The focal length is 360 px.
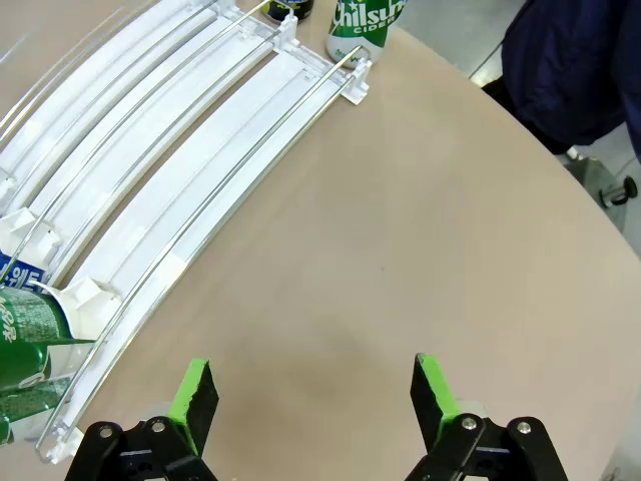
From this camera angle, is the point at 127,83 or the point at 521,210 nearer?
the point at 127,83

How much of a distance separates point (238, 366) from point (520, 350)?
23.4cm

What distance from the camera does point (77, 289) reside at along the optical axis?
0.612 ft

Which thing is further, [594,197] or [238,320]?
[594,197]

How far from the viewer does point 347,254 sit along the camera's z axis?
267mm

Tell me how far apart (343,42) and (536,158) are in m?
0.223

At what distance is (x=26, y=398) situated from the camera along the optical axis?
0.144 meters

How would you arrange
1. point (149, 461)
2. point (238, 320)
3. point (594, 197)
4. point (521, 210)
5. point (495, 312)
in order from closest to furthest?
1. point (149, 461)
2. point (238, 320)
3. point (495, 312)
4. point (521, 210)
5. point (594, 197)

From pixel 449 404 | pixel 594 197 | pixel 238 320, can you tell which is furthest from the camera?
pixel 594 197

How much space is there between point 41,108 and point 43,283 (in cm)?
16.0

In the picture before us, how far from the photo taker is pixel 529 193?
0.310 metres

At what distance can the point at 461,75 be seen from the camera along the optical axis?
322 mm

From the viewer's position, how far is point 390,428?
0.247 meters

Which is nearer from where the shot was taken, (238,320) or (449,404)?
(449,404)

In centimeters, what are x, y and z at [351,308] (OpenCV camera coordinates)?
(2.1, 4.2, 26.0)

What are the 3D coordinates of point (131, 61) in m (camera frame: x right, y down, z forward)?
(-0.169, -0.168, 0.263)

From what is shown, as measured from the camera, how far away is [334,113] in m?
0.288

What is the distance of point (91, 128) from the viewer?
0.246 m

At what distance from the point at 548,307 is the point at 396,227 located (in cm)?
16.9

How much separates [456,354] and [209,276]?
0.644 feet

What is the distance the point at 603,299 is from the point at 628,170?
1.793m

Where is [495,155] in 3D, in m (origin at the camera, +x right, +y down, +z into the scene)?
(0.164, -0.089, 0.310)

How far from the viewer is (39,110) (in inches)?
9.41
